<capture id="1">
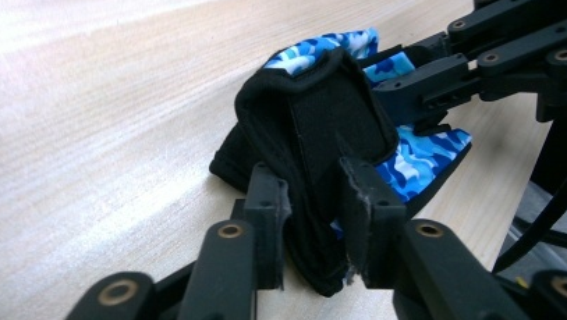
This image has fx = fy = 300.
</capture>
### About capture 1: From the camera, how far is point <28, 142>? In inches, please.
3.8

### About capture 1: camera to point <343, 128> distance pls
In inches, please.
4.1

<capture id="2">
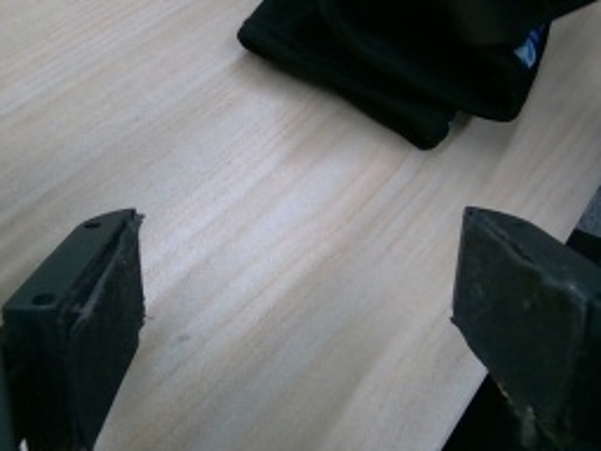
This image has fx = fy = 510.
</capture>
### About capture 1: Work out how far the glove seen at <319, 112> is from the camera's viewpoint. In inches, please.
3.8

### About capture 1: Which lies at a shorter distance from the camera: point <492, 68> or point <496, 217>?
point <492, 68>

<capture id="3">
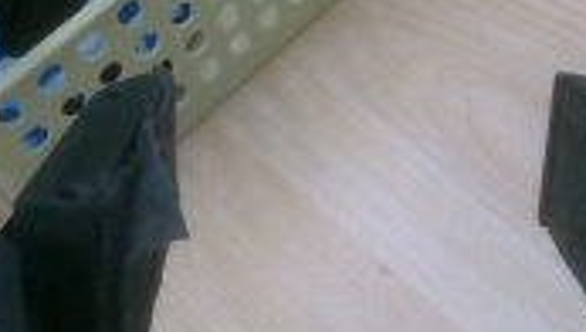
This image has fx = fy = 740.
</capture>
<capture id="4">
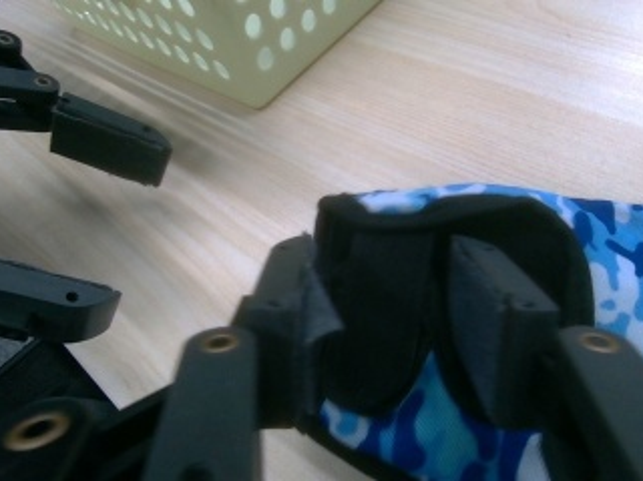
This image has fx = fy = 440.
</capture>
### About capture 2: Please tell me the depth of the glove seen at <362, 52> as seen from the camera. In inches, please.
5.5

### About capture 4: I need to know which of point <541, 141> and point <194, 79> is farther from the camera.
point <194, 79>

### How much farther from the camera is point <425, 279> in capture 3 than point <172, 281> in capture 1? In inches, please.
6.7

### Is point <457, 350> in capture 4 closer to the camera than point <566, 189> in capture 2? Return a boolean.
True

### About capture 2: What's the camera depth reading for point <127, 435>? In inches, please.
4.1

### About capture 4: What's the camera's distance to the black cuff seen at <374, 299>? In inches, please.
3.7

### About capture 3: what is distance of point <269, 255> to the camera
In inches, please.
9.8

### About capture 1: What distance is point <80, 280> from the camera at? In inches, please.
3.3

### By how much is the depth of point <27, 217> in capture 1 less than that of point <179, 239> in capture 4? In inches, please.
3.6

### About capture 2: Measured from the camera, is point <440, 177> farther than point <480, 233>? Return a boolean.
True

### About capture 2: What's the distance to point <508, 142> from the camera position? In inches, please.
6.5

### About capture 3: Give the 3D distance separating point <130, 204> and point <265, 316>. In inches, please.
6.5

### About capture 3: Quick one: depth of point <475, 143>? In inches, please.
9.9

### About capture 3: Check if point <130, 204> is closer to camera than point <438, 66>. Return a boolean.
True

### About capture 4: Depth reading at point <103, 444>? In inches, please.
2.4

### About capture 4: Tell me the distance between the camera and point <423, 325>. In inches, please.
3.5

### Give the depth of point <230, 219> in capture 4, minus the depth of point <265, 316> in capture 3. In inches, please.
-2.4

